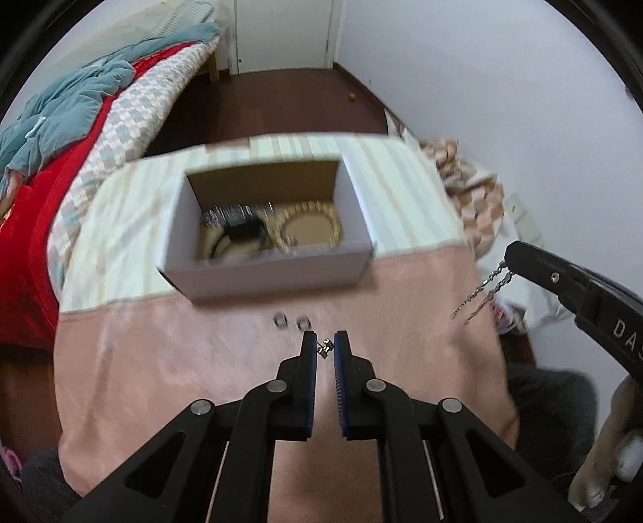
Operator: What's the camera depth reading for the open white cardboard box seen at x=261, y=277 in cm? Number only.
Robot: 20.6
Operator: What's the camera depth reading for the surface at x=502, y=151 in cm? Number only.
Robot: 60.7
Operator: What's the camera depth reading for the striped cloth seen at x=394, y=193 in cm? Number only.
Robot: 32.4
Operator: What's the camera depth reading for the pink towel seen at x=181, y=362 in cm? Number only.
Robot: 19.7
Operator: What's the camera depth reading for the surface at x=386, y=274 in cm? Number only.
Robot: 26.4
